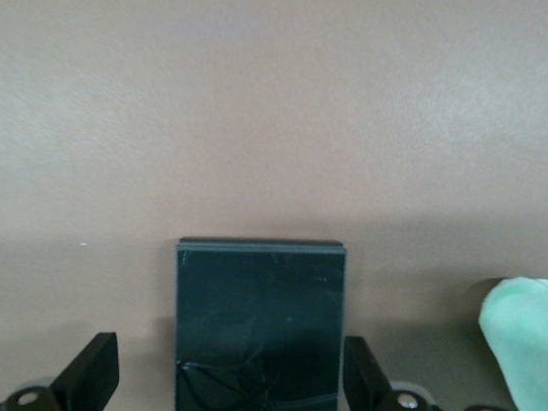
alignment offset from the gripper axis to the black phone at (259, 334): right by 0.01 meters, then up by 0.01 meters
